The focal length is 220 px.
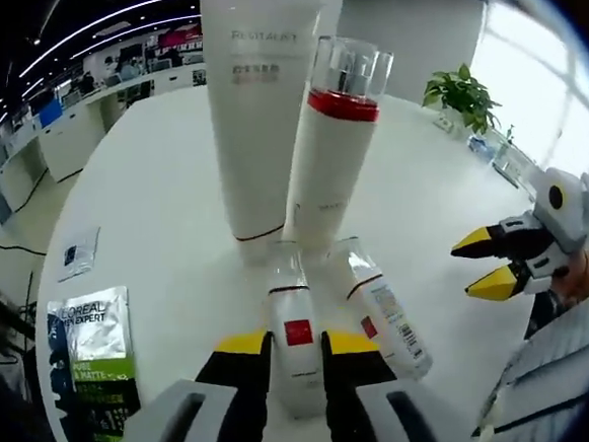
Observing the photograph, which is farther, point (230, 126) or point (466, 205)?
point (466, 205)

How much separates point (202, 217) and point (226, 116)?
138mm

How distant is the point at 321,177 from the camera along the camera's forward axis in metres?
0.141

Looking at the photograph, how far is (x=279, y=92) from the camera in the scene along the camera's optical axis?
92 millimetres

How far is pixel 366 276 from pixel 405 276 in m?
0.068

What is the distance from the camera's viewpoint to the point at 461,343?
0.429 ft

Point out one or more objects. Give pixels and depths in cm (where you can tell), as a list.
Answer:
- potted plant (461, 93)
- tall white tube (259, 108): 9.1 cm
- small card (79, 250)
- white table (162, 179): 24.0 cm

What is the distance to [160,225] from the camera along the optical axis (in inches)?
7.40

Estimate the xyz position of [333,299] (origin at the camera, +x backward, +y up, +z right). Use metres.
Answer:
(-0.159, -0.062, 0.031)

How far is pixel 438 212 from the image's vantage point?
26.4 centimetres

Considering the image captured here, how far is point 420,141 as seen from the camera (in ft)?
1.622

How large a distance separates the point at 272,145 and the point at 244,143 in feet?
0.051

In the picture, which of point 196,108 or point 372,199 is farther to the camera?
point 196,108

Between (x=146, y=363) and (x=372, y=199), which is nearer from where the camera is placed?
(x=146, y=363)

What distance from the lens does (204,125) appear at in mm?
375

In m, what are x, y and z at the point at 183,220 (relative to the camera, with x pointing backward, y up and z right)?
(-0.197, 0.002, -0.112)

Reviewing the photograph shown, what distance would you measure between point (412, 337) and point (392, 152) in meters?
0.365

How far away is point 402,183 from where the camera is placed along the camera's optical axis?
299mm
